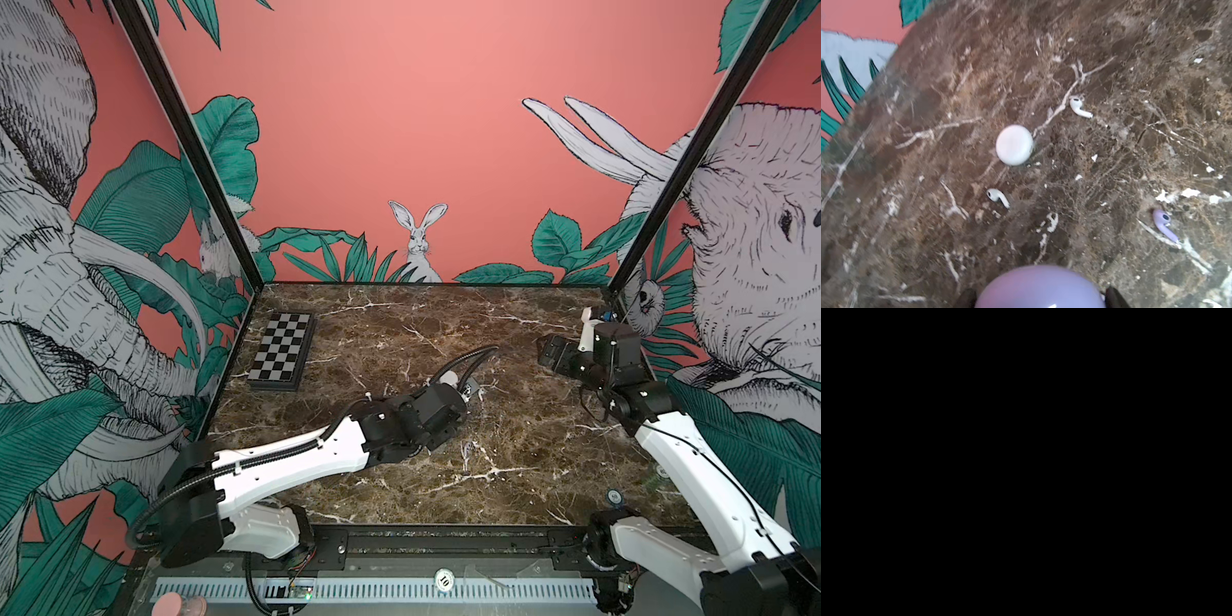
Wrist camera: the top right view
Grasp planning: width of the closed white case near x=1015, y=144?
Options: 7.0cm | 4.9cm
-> 4.9cm
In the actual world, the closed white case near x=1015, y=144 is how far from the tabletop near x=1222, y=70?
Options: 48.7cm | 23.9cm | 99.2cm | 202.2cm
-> 23.9cm
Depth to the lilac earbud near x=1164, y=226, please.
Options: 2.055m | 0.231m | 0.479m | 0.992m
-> 0.231m
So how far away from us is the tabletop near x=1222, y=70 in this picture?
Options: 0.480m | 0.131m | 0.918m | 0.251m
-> 0.251m
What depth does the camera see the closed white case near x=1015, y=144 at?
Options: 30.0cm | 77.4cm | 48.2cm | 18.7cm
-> 30.0cm
